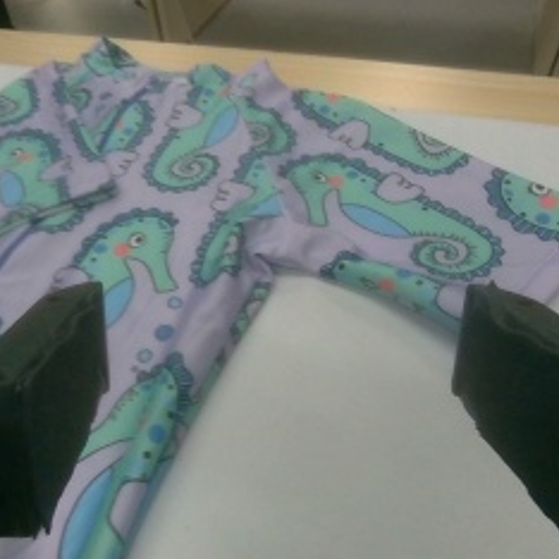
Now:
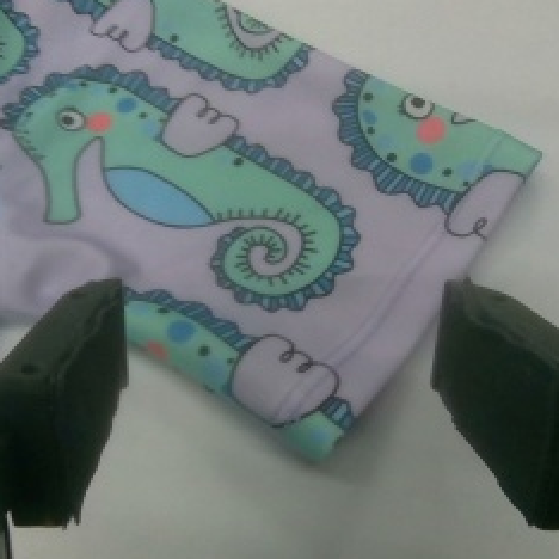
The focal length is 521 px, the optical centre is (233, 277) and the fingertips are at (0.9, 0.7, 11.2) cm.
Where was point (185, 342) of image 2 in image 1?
[407, 278]
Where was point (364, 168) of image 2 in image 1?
[505, 218]
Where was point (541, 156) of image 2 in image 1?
out of view
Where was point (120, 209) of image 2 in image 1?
[352, 223]
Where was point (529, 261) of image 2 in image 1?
out of view
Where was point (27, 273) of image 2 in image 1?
[304, 242]
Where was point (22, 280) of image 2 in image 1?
[302, 245]
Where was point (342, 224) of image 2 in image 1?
[492, 244]
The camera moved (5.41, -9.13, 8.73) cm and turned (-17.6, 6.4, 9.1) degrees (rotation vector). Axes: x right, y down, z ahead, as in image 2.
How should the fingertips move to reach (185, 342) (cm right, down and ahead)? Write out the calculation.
Match in image 1: (407, 278)
Lens distortion: small
Corrected for the turn = (407, 278) rotated by (17.6, -6.4, -9.1) degrees = (337, 92)
Disparity in y = 92 − 342 = -250 px
Pixels from centre = 92 − 277 = -185 px
Depth = (focal length × move down − pixels from centre × move ahead) / disparity = (521 × (-9.13) − (-185) × 8.73) / (-250) = (-4756.73 − (-1615.05)) / (-250) = -3141.68 / (-250) = 12.6 cm
Right of the camera = (x − centre x) × depth / focal length = (185 − 233) × 12.6 / 521 = -1.2 cm
Down from the camera = (y − centre y) × depth / focal length = (342 − 277) × 12.6 / 521 = 1.6 cm
Offset = (right, down, depth) − fingertips = (-1.2, 1.6, 12.6) − (0.9, 0.7, 11.2) = (-2.1, 0.9, 1.4) cm
Would the fingertips close on that exact spot? maybe
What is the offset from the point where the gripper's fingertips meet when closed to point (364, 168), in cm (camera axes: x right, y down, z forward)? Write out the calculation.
Match in image 1: (505, 218)
Lens distortion: small
Corrected for the turn = (505, 218) rotated by (17.6, -6.4, -9.1) degrees = (431, 11)
Disparity in y = 11 − 168 = -157 px
Pixels from centre = 11 − 277 = -266 px
Depth = (focal length × move down − pixels from centre × move ahead) / disparity = (521 × (-9.13) − (-266) × 8.73) / (-157) = (-4756.73 − (-2322.18)) / (-157) = -2434.55 / (-157) = 15.5 cm
Right of the camera = (x − centre x) × depth / focal length = (364 − 233) × 15.5 / 521 = 3.9 cm
Down from the camera = (y − centre y) × depth / focal length = (168 − 277) × 15.5 / 521 = -3.2 cm
Offset = (right, down, depth) − fingertips = (3.9, -3.2, 15.5) − (0.9, 0.7, 11.2) = (3.0, -3.9, 4.3) cm
Would the fingertips close on that exact spot? no
